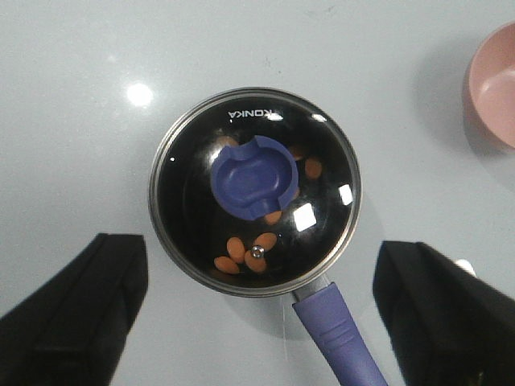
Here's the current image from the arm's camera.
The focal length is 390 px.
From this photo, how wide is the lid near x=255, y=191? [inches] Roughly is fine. 7 in
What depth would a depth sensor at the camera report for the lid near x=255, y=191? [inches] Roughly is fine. 11 in
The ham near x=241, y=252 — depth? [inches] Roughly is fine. 12 in
